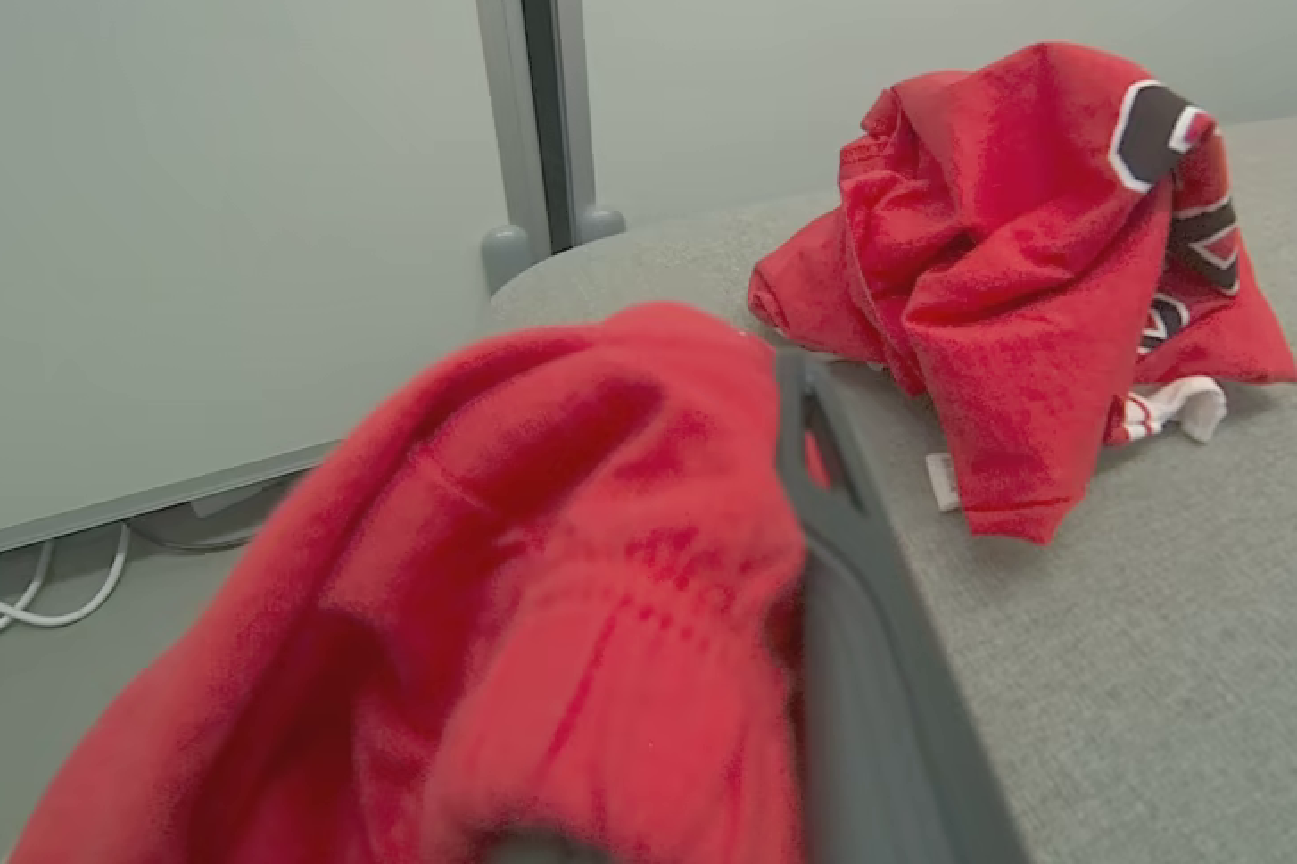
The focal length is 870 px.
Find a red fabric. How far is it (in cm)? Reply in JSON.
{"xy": [1026, 265], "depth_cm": 23.4}
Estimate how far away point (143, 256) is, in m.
0.577
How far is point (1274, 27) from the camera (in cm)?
94.1
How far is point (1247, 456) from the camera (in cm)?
27.1
